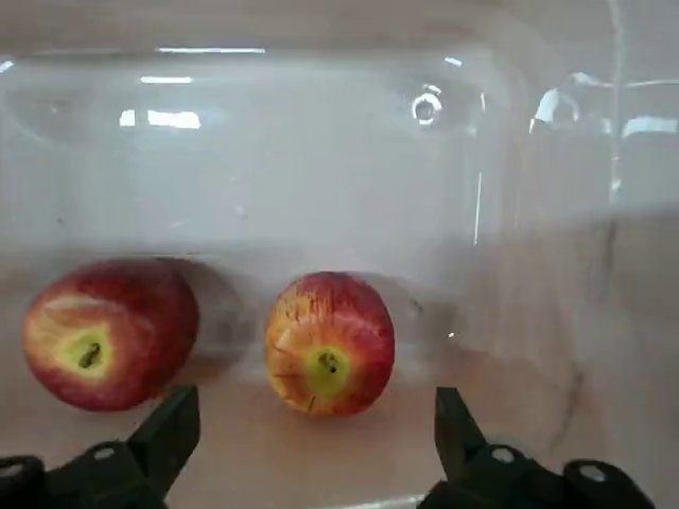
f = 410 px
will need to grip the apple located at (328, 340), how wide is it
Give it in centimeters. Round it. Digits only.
6
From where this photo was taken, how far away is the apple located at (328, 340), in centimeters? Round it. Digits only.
18
